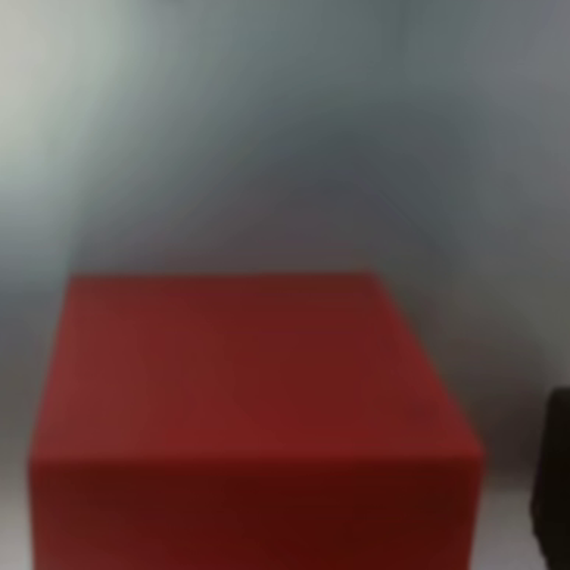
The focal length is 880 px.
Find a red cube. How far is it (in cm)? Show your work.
Location: (254, 417)
Endpoints: (37, 421), (467, 421)
Size in the image = 467 - 37 = 430 px
Physical size: about 4.2 cm
Distance from the camera = focal length * physical size / size in the image = 880 * 4.2 / 430 = 8.6 cm
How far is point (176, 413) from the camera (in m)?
0.088
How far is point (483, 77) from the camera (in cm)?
11.4
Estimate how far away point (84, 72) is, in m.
0.112
